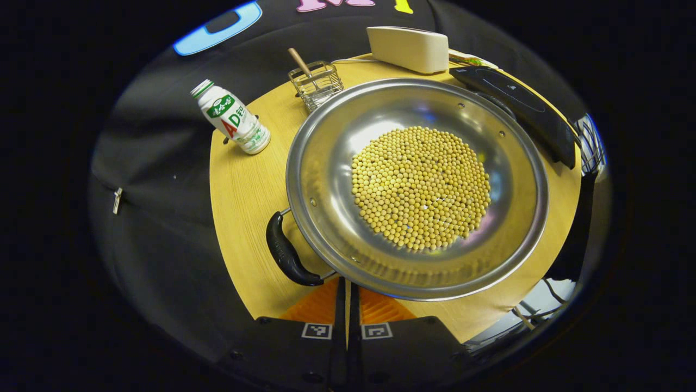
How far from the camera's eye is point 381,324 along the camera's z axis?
62mm

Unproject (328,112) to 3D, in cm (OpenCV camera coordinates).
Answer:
(-2.0, -10.5, 16.5)

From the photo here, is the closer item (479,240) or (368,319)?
(368,319)

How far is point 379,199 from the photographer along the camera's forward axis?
0.585 ft

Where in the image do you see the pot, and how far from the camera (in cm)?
(320,179), 16.7 cm

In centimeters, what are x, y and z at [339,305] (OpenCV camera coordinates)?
(-0.5, 7.4, 8.8)

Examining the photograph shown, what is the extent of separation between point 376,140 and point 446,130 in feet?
0.327

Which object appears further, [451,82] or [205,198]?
[205,198]

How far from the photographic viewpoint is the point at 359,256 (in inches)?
5.37

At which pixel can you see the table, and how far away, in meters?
[244,191], 0.252 meters

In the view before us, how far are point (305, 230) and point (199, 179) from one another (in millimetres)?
646

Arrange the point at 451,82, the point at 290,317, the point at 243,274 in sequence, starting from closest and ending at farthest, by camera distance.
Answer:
1. the point at 290,317
2. the point at 243,274
3. the point at 451,82

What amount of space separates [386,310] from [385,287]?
18 mm

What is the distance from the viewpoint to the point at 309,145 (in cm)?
15.8

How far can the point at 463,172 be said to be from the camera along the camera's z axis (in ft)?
0.550

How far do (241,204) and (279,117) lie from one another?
8.83 inches

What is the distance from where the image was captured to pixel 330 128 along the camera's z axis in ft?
0.579

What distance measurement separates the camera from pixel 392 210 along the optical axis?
17.0 centimetres

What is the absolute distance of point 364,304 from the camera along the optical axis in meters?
0.090
